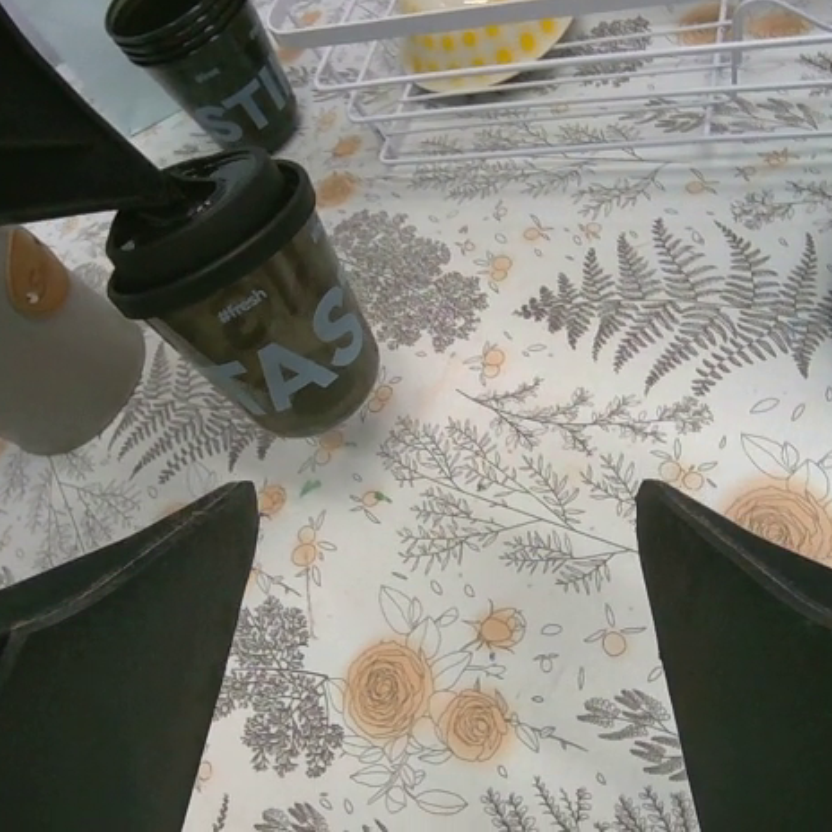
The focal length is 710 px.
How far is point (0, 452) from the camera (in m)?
0.45
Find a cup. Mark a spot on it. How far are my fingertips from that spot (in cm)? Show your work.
Where the fingertips would meet: pixel (444, 500), depth ≈ 14.9 cm
Cup: pixel (189, 26), depth ≈ 40.2 cm
Ahead = object depth - fingertip depth = 40.2 - 14.9 = 25.3 cm
Right of the fingertips ≈ -14.9 cm
Down from the fingertips ≈ -24.0 cm
Straight-line distance = √(ahead² + right² + down²) = √(25.3² + (-14.9)² + (-24.0)²) = 37.9 cm
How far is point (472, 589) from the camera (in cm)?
30.8
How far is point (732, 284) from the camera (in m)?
0.34
